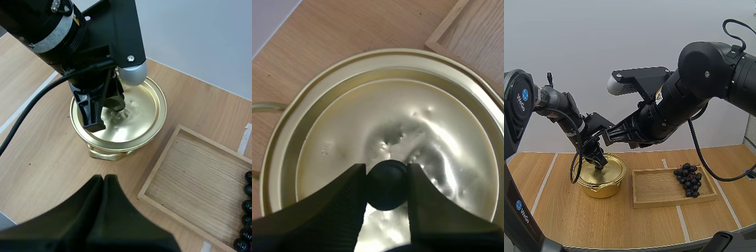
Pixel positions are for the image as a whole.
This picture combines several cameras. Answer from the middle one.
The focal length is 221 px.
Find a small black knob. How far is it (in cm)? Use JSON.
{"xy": [386, 185], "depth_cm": 11.9}
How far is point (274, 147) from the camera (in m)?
0.14
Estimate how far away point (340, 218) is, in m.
0.09
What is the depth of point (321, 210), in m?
0.07
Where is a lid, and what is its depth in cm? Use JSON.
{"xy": [395, 119], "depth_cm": 14.5}
